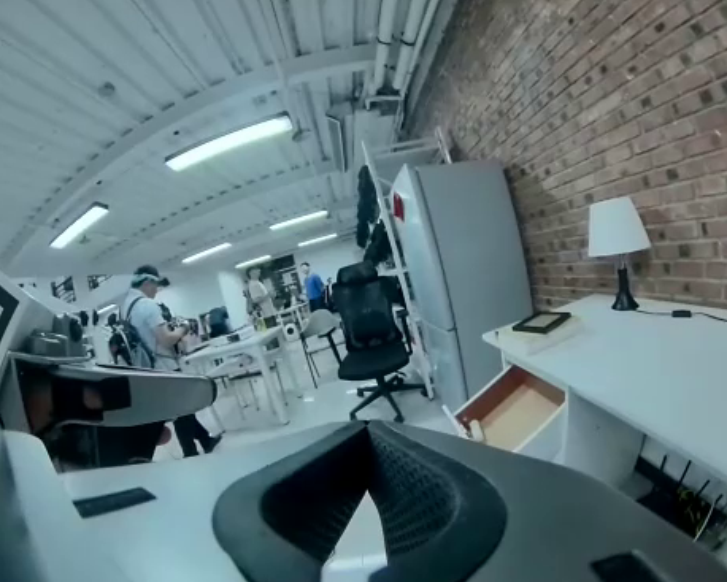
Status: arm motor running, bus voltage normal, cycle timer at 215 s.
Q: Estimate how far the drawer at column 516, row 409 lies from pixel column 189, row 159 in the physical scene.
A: 2.89 m
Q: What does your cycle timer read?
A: My cycle timer reads 215 s.
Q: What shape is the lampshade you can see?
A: The lampshade is a cone with its top cut off, narrower at the top than at the bottom.
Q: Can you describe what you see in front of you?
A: I see a workshop-like room with a brick wall, a tall fridge, a black office chair, a white desk with a lamp, and a few people near tables in the background.
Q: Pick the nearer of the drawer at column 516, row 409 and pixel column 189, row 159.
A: The drawer at column 516, row 409
